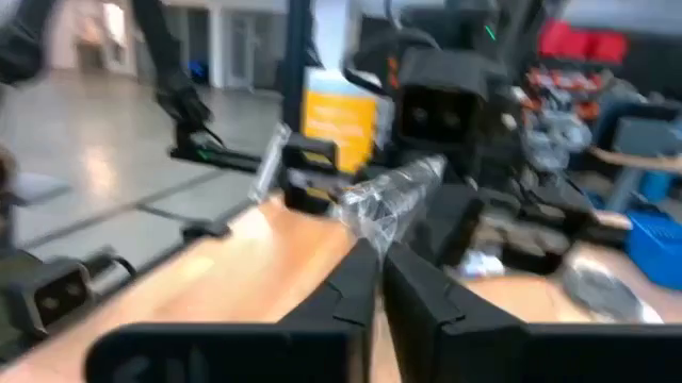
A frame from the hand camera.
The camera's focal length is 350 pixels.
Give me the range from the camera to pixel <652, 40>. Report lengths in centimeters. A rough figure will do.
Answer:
around 172 centimeters
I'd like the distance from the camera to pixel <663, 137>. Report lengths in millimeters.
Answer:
around 1591 millimeters
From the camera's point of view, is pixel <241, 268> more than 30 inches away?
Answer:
no
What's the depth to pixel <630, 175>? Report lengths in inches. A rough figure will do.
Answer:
around 71 inches
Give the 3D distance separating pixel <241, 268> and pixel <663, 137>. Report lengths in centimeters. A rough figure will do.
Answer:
around 202 centimeters
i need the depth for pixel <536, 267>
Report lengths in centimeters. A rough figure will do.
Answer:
around 21 centimeters
